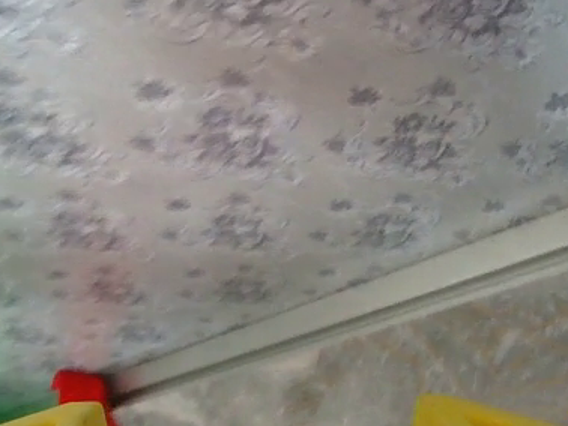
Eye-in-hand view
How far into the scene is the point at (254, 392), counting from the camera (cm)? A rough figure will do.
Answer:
~42 centimeters
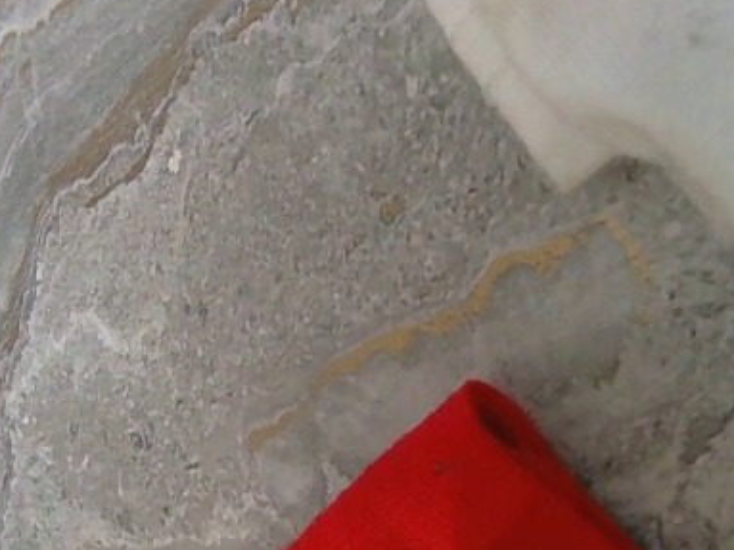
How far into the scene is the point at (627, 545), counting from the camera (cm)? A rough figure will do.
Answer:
~8 centimeters
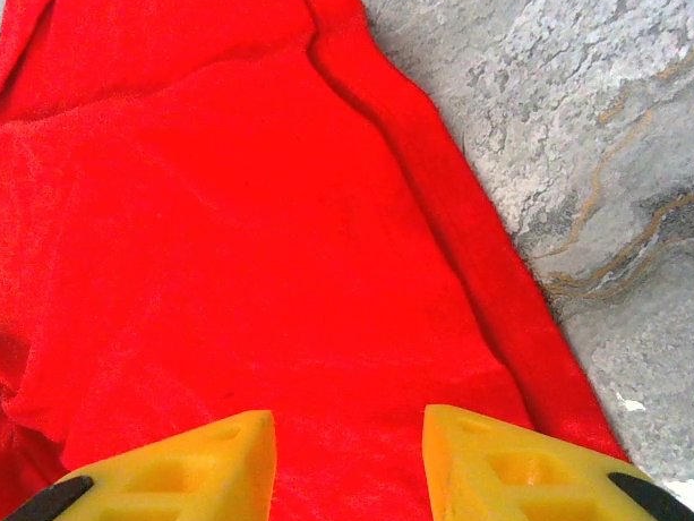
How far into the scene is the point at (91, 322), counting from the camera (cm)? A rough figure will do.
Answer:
~28 centimeters
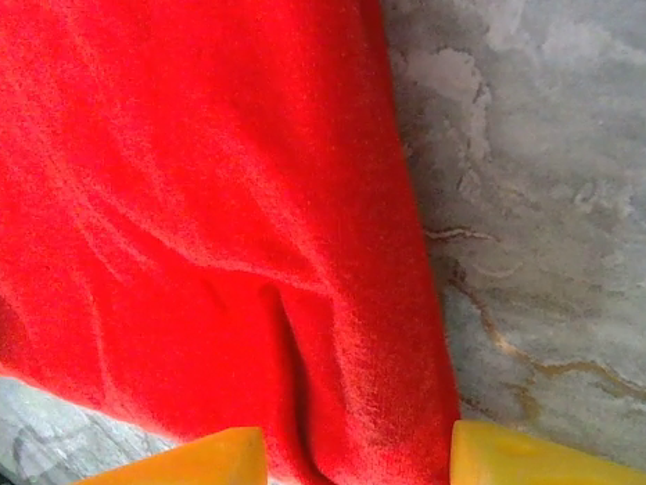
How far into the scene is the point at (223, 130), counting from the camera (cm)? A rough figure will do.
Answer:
~10 centimeters
